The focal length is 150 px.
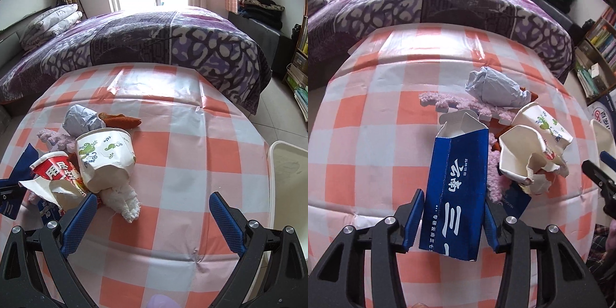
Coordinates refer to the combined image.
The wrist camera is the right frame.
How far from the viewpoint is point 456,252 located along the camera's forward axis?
3.55 inches

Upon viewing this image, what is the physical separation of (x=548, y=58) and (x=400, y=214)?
56.8 centimetres

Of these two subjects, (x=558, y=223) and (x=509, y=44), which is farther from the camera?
(x=509, y=44)

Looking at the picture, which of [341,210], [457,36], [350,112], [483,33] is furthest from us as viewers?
[483,33]

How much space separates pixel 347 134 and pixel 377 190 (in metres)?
0.10

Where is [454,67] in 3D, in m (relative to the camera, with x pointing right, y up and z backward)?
(-0.009, 0.144, -0.213)

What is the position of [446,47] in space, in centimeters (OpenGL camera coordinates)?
(-2.5, 20.2, -22.3)

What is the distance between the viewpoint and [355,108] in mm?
171

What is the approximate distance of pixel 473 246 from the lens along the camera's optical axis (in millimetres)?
88

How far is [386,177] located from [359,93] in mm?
147

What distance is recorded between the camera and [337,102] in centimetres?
16.7

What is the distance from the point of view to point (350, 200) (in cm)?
14.3

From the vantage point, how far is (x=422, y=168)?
6.83 inches

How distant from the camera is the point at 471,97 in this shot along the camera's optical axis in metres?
0.21

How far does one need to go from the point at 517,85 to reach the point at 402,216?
0.21m

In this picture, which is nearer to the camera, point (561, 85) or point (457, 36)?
point (457, 36)

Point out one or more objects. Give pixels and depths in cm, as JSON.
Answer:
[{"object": "flat blue biscuit box", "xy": [515, 201], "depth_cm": 16.5}, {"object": "checkered table", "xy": [359, 146], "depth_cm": 16.2}, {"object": "crumpled grey paper", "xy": [493, 87], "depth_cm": 17.9}, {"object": "dark blue carton", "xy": [458, 190], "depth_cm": 10.9}, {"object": "torn white paper bowl", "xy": [527, 154], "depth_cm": 14.9}]

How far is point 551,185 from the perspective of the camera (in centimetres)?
20.4
